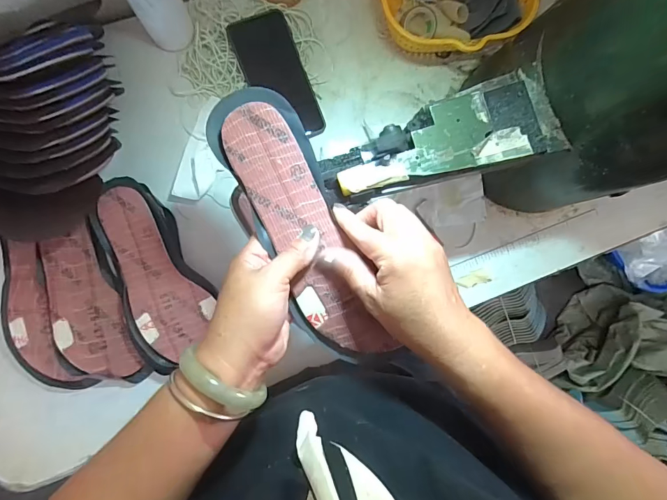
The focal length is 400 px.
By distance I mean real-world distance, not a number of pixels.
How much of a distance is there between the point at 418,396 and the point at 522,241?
0.325 metres

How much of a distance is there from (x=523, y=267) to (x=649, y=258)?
0.917m

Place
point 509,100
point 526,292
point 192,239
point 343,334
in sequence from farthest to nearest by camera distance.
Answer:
1. point 526,292
2. point 192,239
3. point 509,100
4. point 343,334

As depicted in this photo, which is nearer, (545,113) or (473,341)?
(473,341)

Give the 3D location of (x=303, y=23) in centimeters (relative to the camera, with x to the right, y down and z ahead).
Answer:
(-4.1, -30.8, 53.8)

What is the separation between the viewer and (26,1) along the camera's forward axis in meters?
0.454

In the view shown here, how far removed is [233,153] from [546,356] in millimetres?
1214

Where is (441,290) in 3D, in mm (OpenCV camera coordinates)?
(79, 29, 288)

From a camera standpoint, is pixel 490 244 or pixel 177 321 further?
pixel 490 244

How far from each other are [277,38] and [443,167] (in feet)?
1.008

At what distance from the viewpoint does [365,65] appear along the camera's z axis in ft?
1.829

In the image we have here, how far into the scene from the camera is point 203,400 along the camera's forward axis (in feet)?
0.885

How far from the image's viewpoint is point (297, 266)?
12.22 inches

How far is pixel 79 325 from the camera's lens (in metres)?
0.471

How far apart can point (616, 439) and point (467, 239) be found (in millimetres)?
313

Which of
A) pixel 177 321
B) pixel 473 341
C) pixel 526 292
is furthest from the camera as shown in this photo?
pixel 526 292

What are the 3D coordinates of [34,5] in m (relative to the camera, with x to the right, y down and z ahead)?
(-0.347, -0.284, 0.460)

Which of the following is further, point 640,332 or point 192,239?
point 640,332

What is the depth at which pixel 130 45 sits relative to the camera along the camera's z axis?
1.634 ft

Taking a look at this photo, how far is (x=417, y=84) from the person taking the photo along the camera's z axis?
1.846 feet

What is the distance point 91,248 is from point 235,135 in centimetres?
29.9

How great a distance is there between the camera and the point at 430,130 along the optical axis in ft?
1.208

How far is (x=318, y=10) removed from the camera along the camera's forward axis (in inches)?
21.50
